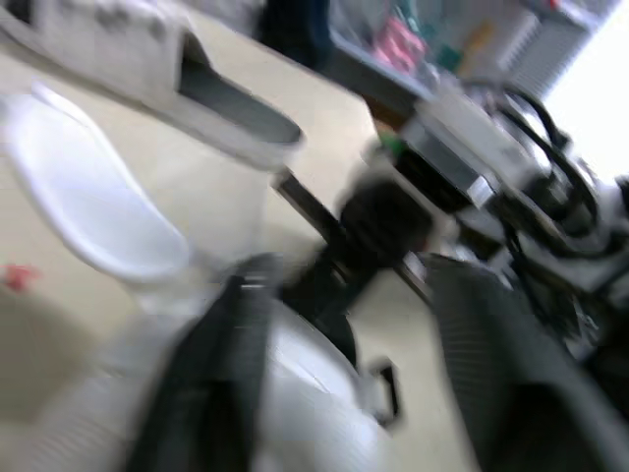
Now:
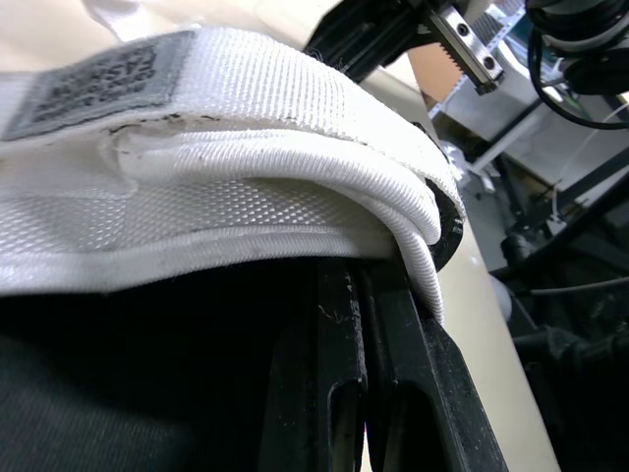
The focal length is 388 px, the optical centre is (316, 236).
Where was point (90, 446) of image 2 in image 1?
out of view
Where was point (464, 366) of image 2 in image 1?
on the gripper
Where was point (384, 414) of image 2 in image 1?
on the gripper
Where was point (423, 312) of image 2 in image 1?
on the gripper
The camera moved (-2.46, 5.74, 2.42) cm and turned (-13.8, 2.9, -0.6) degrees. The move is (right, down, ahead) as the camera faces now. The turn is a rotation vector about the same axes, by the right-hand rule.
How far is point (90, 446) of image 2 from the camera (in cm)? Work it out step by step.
In image 1: out of view, so can't triangulate
Estimated depth ≈ 8.0 cm
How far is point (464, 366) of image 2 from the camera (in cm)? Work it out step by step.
In image 1: it moves with the camera, so can't triangulate
Estimated depth ≈ 6.2 cm
